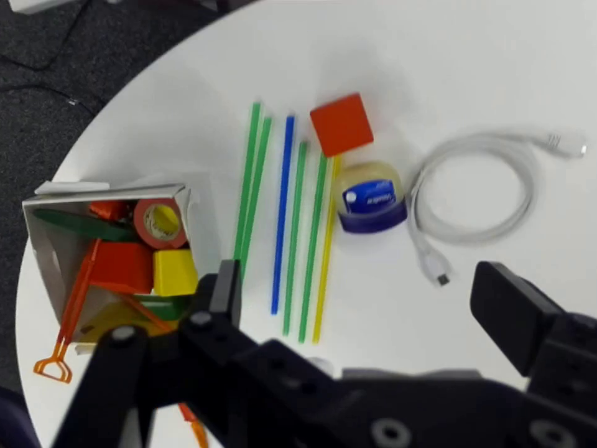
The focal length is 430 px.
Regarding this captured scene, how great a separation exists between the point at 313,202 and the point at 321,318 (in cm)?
15.2

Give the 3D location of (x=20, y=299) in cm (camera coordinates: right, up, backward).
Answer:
(-40.6, -11.0, -59.7)

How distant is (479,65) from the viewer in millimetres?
427

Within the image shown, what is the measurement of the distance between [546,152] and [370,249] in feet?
0.664

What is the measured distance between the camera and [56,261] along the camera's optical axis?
477 millimetres

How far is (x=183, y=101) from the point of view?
1.559 ft

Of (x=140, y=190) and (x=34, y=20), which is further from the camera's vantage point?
(x=34, y=20)

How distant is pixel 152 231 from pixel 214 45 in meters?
0.213

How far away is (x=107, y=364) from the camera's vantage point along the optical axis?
3.71 inches

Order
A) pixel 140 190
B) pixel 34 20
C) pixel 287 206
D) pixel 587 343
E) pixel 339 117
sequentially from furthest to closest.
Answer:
pixel 34 20 → pixel 287 206 → pixel 140 190 → pixel 339 117 → pixel 587 343

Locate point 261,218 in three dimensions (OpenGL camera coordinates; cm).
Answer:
(-4.5, 0.7, -50.8)

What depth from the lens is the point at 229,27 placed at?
44.4 centimetres

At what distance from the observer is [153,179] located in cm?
51.1

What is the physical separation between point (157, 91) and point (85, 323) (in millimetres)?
301

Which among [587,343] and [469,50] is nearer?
[587,343]

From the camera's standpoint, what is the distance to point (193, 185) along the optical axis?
50.7 cm

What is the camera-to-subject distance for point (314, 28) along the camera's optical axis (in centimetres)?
43.4
